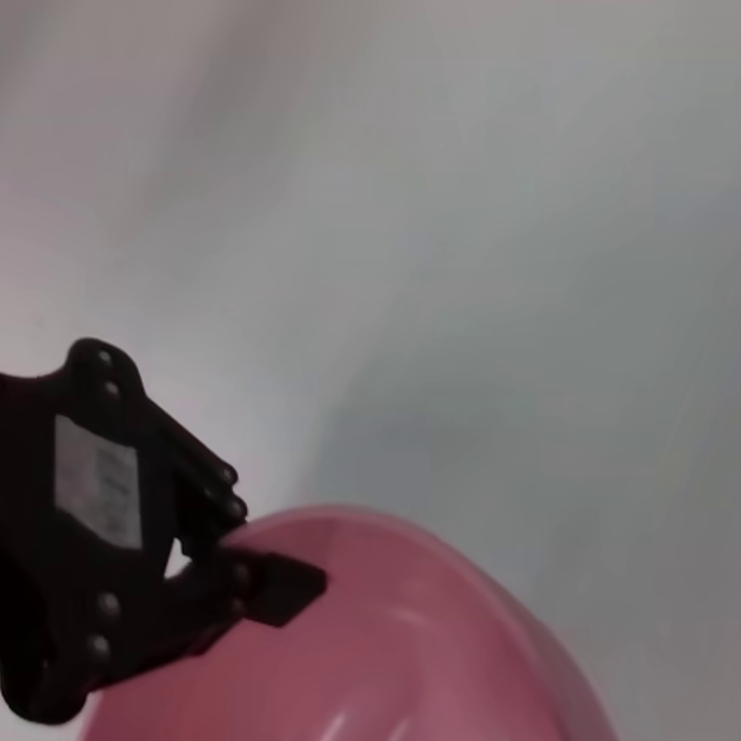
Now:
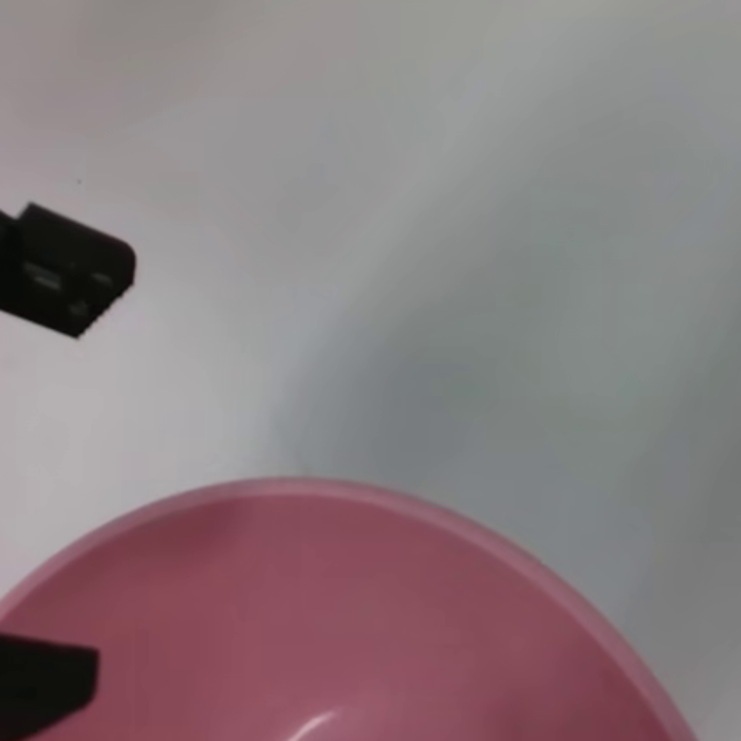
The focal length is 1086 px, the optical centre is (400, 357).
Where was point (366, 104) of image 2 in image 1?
[367, 195]
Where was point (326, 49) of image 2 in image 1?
[329, 150]
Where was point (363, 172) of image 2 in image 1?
[368, 256]
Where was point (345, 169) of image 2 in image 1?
[352, 253]
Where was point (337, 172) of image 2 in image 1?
[345, 257]
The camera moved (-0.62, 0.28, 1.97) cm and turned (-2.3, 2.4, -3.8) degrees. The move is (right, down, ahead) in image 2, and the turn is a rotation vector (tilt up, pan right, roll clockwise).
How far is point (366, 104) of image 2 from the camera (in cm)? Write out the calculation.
Same point in image 1: (367, 195)
Lens distortion: small
With the camera's turn undone = (367, 195) rotated by (2.3, -2.4, 3.8) degrees = (333, 146)
Shift in y = 146 - 104 = 42 px
Pixels from centre = 146 - 357 = -211 px
Depth = (focal length * move down - pixels from centre * move ahead) / shift = (1086 * 0.28 - (-211) * 1.97) / 42 = (304.08 - (-415.67)) / 42 = 719.75 / 42 = 17.1 cm
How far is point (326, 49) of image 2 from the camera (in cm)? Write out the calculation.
Same point in image 1: (329, 150)
Lens distortion: small
With the camera's turn undone = (329, 150) rotated by (2.3, -2.4, 3.8) degrees = (298, 98)
Shift in y = 98 - 49 = 49 px
Pixels from centre = 98 - 357 = -259 px
Depth = (focal length * move down - pixels from centre * move ahead) / shift = (1086 * 0.28 - (-259) * 1.97) / 49 = (304.08 - (-510.23)) / 49 = 814.31 / 49 = 16.6 cm
